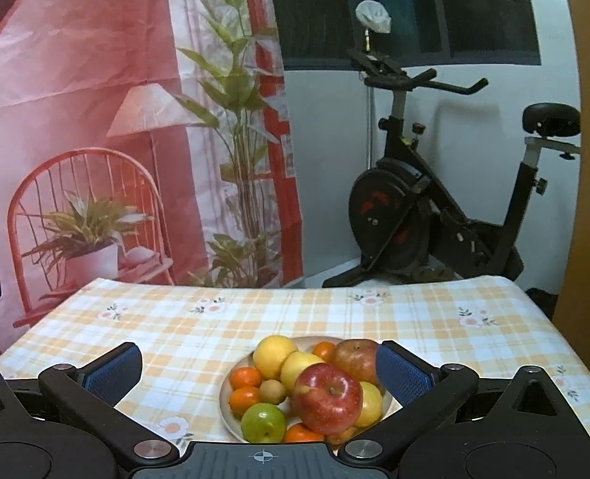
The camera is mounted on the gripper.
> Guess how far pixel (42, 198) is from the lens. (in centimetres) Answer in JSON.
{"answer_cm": 65.2}
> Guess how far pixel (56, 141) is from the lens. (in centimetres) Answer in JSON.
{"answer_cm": 65.2}
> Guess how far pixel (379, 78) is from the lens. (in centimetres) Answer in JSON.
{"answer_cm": 116.5}
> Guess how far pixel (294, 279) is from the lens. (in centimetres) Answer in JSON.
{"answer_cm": 129.5}
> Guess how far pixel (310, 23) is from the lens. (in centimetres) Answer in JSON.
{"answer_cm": 160.6}
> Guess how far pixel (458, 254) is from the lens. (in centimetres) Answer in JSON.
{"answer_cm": 124.5}
